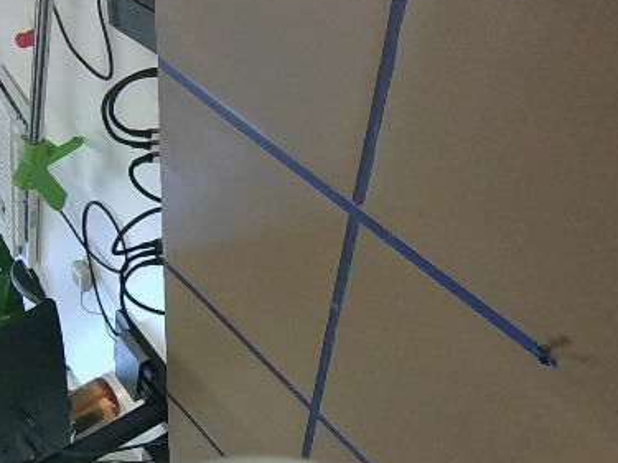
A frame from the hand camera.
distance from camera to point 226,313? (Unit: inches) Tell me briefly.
Point 226,313 lies at roughly 29.3 inches from the camera.
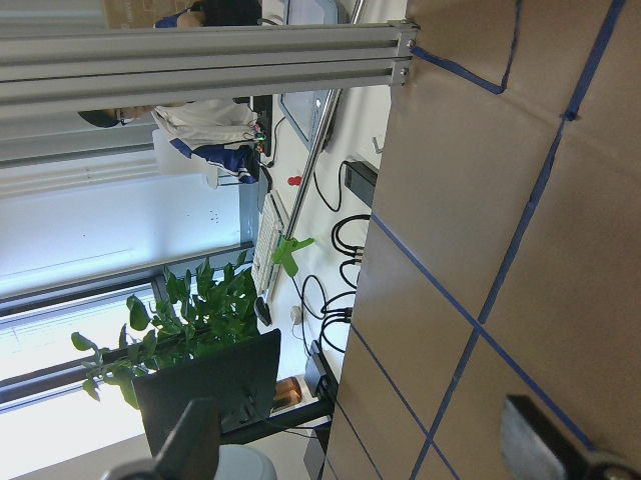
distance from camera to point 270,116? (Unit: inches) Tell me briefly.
Point 270,116 lies at roughly 46.5 inches from the camera.
